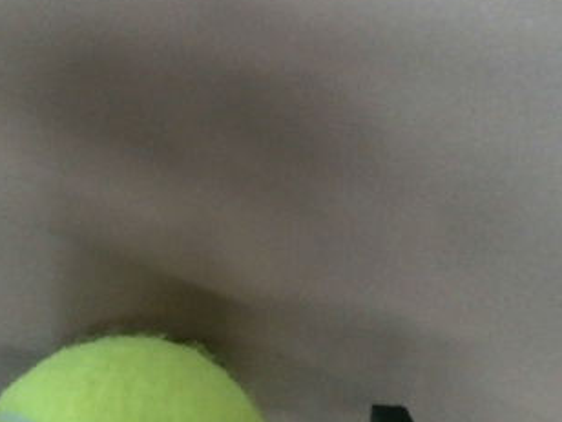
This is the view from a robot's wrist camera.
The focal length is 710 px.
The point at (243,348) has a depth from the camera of 173 millimetres.
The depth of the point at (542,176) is 159 millimetres.
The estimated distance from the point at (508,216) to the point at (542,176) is 11 millimetres.
